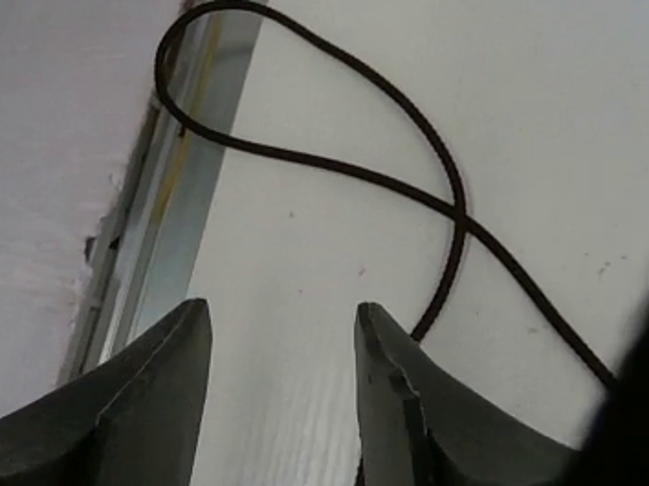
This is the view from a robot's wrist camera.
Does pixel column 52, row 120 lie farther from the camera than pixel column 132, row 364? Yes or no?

Yes.

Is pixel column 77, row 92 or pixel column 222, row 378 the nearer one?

Pixel column 222, row 378 is closer to the camera.

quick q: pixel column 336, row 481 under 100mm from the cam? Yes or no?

No.

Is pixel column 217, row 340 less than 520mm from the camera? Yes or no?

Yes.

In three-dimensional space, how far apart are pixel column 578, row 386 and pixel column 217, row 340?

About 133mm, straight-line.

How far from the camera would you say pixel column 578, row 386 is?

It's 243mm away.

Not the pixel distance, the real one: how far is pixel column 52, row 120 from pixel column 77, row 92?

Around 18mm.

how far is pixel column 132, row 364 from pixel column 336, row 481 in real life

About 163mm.

